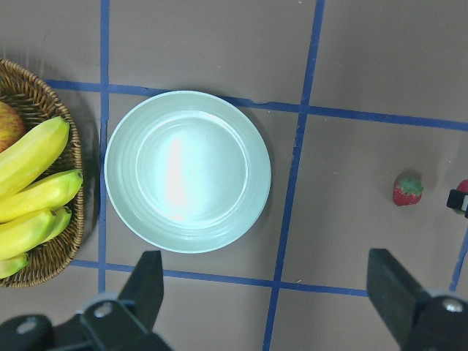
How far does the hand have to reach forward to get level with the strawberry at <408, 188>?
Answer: 0.248 m
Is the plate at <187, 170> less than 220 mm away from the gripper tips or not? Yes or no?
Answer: no
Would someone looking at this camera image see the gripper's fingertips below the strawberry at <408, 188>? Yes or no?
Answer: yes
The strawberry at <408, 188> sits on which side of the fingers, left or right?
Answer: right
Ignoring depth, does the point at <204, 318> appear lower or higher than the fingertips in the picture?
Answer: lower
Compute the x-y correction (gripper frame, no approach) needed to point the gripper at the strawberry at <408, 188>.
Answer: right: 0.182 m, down: 0.028 m
